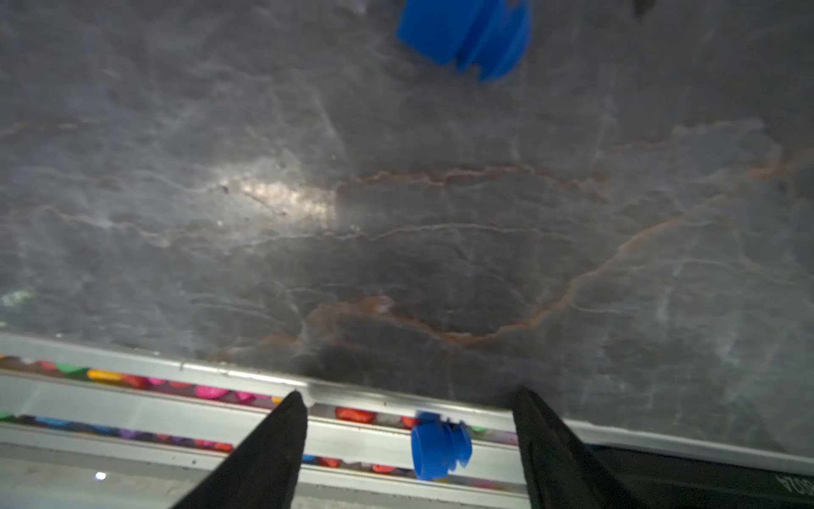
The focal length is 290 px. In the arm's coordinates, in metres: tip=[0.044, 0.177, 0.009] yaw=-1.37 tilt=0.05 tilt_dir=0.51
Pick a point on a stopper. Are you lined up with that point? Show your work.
Stopper: at (441, 444)
Going straight down, the gripper lands at: (411, 399)
Gap right in the picture ≈ 0.011 m
Gap up in the picture ≈ -0.011 m
Picture right, in the arm's axes = (cos(yaw), sin(yaw)) = (cos(-1.37), sin(-1.37)) = (0.199, -0.980)
Picture up, in the arm's axes = (-sin(yaw), cos(yaw)) = (0.980, 0.199)
Move = gap right · picture right + gap up · picture up = 0.011 · (0.199, -0.980) + (-0.011) · (0.980, 0.199) = (-0.009, -0.013) m
Target = tip + move = (0.044, 0.177) + (-0.009, -0.013) = (0.035, 0.164) m
Distance to move = √((-0.009)² + (-0.013)²) = 0.016 m
Lined up (within 0.02 m)? 0.016 < 0.02, so yes
